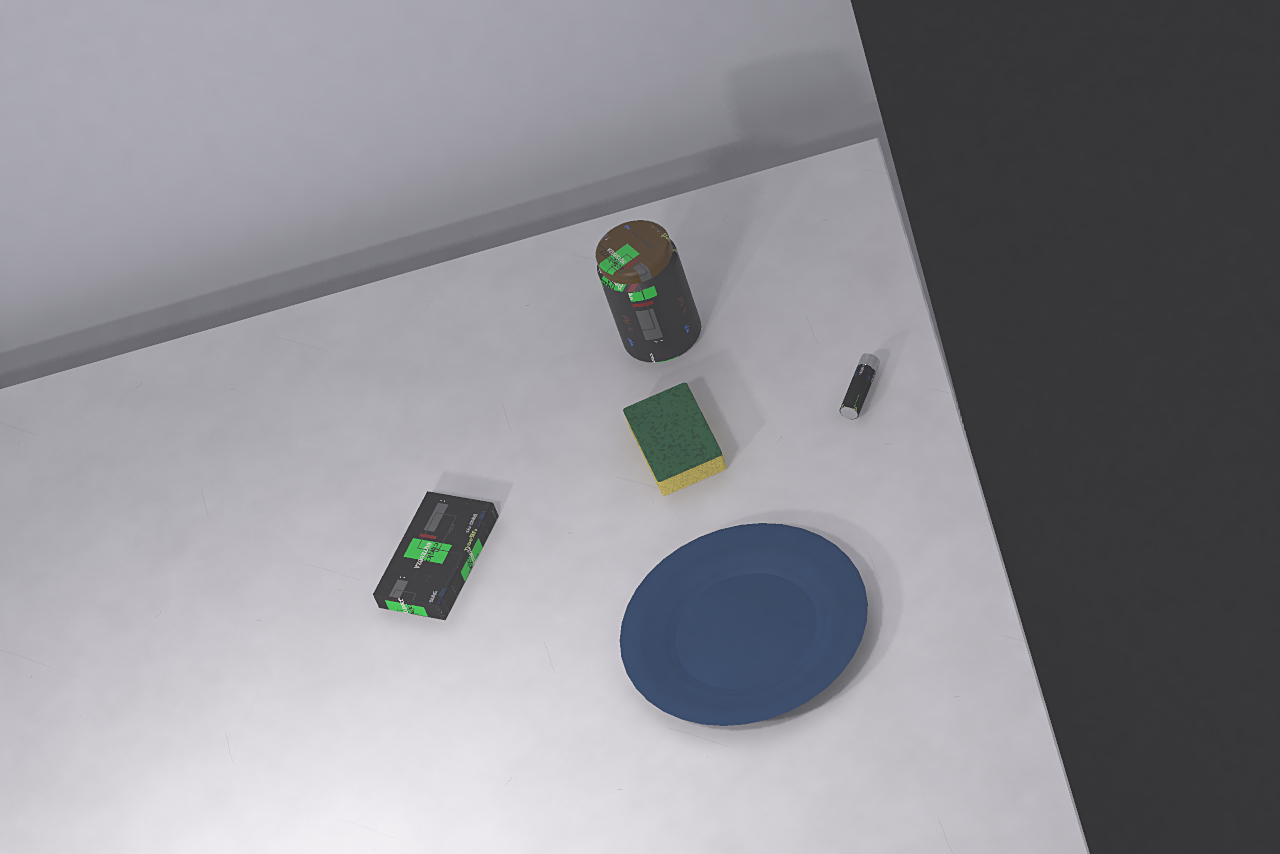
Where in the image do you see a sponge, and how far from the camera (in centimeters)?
[674,439], 337.9 centimeters

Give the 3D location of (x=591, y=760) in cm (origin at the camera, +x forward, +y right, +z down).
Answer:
(319.6, -4.2, 28.7)

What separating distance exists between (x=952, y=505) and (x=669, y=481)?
0.261m

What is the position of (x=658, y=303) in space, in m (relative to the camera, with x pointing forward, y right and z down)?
(3.419, 0.017, -0.114)

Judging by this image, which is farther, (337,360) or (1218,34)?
(1218,34)

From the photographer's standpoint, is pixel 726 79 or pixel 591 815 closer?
pixel 591 815

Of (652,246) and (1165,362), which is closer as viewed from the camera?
(652,246)

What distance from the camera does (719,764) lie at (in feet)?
10.370

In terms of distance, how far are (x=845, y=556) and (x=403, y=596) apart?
0.404 meters

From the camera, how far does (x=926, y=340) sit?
134.68 inches

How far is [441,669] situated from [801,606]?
32.8cm

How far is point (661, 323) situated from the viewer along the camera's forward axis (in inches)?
135.32

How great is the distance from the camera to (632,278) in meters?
3.394

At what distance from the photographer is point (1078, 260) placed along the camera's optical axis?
4.453 m

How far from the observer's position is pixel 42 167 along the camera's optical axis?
11.752 ft

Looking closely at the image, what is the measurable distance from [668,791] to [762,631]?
17.6cm

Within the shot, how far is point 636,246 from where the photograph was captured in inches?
134.31

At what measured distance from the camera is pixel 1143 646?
405.8 centimetres

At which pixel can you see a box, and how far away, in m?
[436,555], 3.363 m
